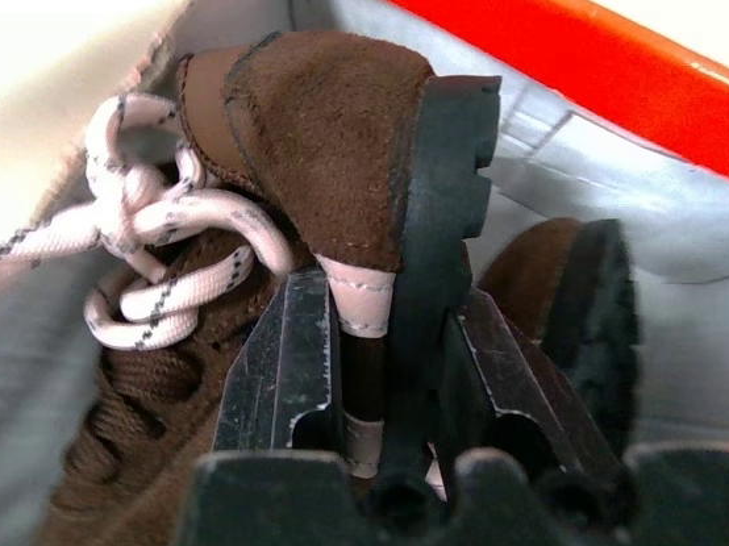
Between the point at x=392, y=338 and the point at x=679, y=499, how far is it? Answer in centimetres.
Roughly 4.0 centimetres.
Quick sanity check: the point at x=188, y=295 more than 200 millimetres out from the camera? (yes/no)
No.
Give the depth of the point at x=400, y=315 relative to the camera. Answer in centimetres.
Roughly 7.8 centimetres.
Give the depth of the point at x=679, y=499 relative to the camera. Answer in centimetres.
Roughly 5.5 centimetres.
